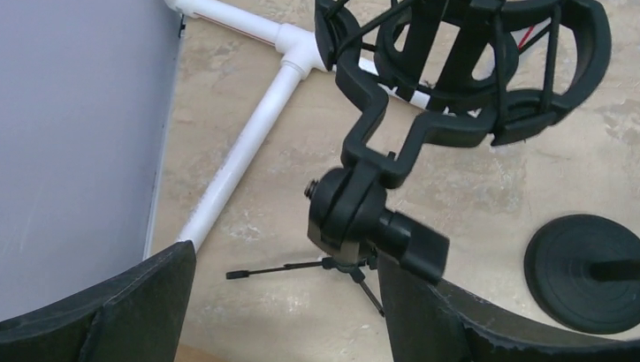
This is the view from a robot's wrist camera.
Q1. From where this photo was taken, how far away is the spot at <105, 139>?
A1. 38cm

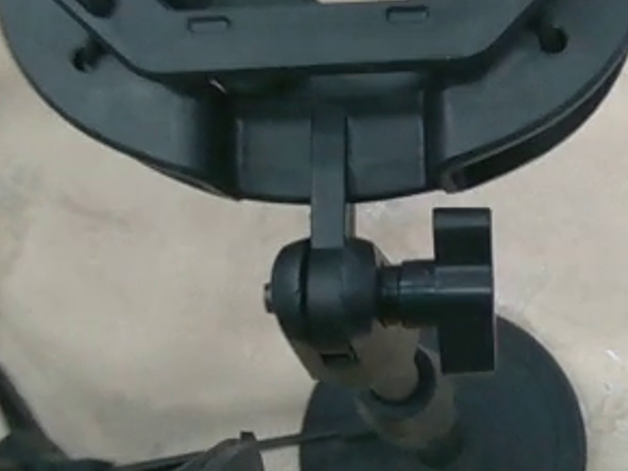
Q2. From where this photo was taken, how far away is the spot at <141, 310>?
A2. 41cm

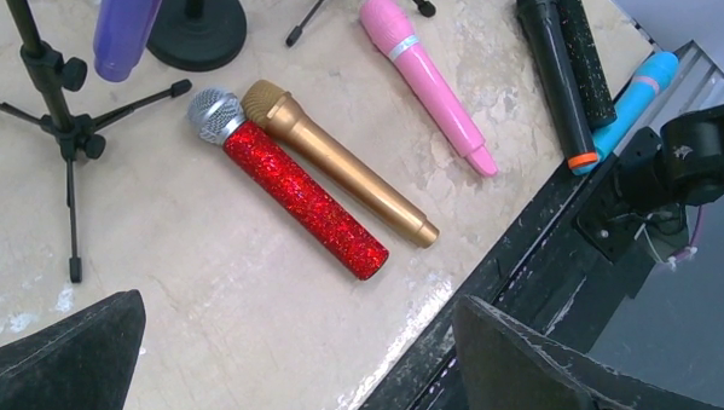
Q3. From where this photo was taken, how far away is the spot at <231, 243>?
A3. 48cm

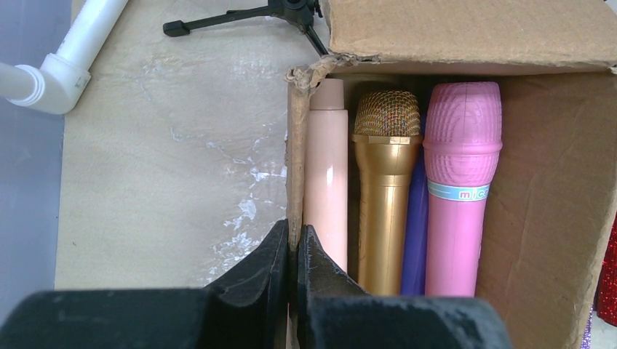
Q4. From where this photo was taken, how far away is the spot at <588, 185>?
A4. 15cm

